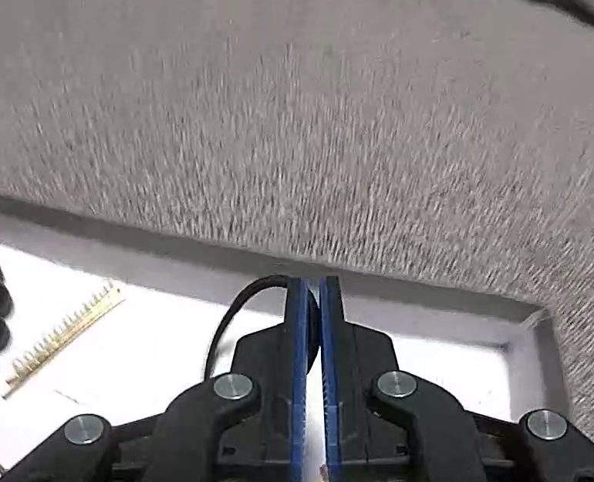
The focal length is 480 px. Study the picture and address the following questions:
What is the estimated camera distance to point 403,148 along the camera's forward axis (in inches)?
10.14

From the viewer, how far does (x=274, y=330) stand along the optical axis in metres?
0.103

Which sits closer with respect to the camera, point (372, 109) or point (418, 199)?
point (418, 199)

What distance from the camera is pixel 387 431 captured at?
3.00 inches

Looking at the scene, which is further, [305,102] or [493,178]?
[305,102]

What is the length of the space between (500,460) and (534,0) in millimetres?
516

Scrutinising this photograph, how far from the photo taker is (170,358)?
17.3 cm

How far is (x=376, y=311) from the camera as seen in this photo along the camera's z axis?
17.4cm

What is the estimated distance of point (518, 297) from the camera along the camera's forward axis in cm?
15.6

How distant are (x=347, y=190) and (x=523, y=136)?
0.430 feet

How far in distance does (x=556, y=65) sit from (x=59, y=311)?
1.304 feet

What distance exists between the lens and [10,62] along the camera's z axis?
0.954 feet

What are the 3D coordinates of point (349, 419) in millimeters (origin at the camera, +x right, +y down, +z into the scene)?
(9, 31, 78)

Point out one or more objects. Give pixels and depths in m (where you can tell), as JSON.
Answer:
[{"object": "grey blanket", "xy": [392, 105], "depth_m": 0.284}, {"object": "thin black cord bracelet", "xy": [237, 314]}]

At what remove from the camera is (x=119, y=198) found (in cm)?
22.1

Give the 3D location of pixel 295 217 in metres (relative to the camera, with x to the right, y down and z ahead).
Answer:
(-0.001, -0.011, 0.222)

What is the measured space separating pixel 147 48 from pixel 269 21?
0.100 meters

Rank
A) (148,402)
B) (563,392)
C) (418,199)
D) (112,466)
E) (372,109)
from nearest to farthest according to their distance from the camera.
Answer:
(112,466)
(563,392)
(148,402)
(418,199)
(372,109)
